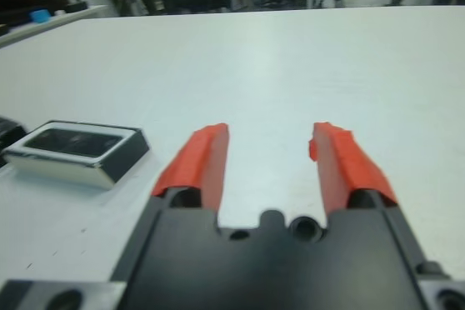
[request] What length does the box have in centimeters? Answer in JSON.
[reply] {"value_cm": 10.9}
